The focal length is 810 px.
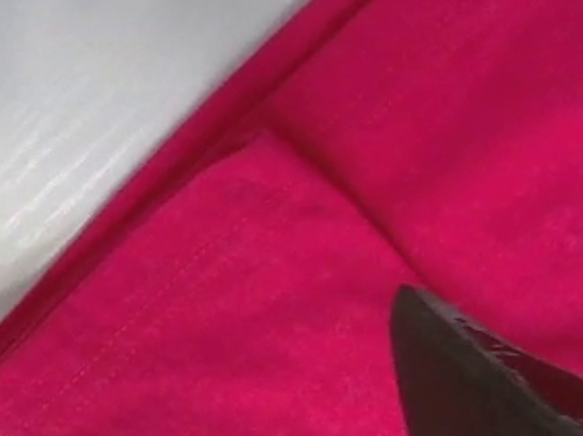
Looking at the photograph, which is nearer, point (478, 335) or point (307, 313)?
point (478, 335)

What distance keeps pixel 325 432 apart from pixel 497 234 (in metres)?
0.068

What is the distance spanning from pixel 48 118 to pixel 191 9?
0.041 meters

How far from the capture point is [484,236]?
20.1 centimetres

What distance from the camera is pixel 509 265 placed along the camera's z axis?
204mm

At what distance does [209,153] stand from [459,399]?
89mm

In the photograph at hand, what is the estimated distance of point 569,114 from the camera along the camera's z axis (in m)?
0.193

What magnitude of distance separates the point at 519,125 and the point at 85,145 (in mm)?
101

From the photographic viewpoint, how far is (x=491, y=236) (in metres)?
0.201

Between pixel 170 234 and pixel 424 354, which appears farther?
pixel 170 234

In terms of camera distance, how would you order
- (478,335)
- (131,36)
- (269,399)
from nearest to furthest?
(478,335) → (131,36) → (269,399)

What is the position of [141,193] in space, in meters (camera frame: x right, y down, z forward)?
(-0.036, -0.006, 0.189)

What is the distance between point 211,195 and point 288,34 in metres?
0.040

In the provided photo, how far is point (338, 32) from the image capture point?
180 mm

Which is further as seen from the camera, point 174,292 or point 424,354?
point 174,292

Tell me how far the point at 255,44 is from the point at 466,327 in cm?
8.6

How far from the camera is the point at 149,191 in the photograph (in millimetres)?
189

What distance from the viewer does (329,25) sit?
0.181 meters

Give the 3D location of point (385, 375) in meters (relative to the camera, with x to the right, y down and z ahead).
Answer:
(0.023, 0.039, 0.208)

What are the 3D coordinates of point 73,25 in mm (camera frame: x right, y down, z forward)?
(-49, -43, 175)

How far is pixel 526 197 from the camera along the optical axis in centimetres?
19.9

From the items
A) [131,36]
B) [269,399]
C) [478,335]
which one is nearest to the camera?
[478,335]

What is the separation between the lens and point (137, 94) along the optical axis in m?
0.182
